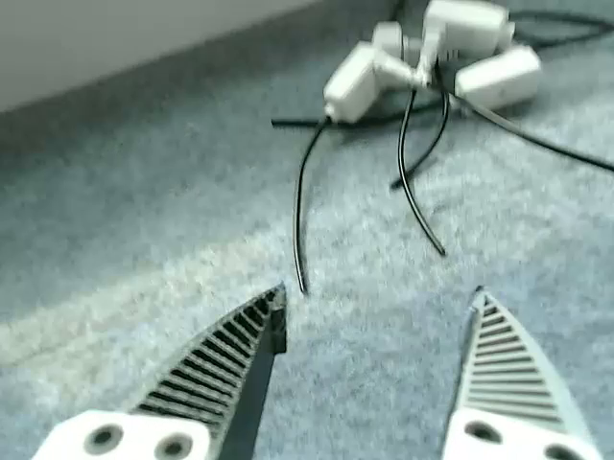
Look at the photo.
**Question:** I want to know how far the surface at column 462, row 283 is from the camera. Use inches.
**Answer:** About 8.3 inches.

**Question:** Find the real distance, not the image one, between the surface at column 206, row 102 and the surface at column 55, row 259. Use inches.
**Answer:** Approximately 6.0 inches.

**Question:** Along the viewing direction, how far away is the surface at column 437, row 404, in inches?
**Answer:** Looks like 7.3 inches.

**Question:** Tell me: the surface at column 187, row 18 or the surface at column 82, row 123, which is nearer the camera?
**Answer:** That would be the surface at column 82, row 123.

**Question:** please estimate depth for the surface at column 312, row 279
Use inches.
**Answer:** Roughly 9.0 inches.

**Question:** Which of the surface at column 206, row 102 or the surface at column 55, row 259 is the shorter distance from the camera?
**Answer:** The surface at column 55, row 259 is the nearer one.

